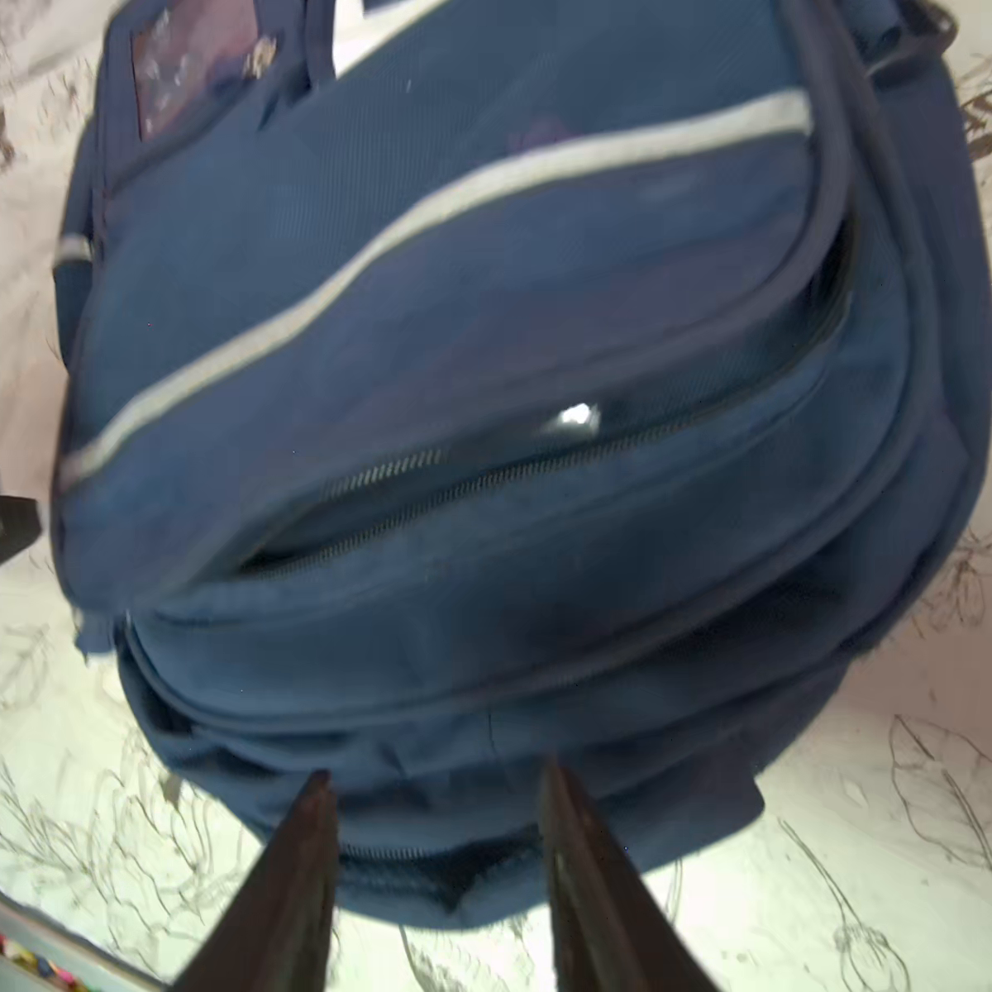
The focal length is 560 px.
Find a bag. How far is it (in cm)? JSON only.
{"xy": [531, 332], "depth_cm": 12.1}
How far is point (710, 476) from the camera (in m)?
0.12
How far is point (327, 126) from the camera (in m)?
0.17
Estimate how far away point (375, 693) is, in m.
0.14
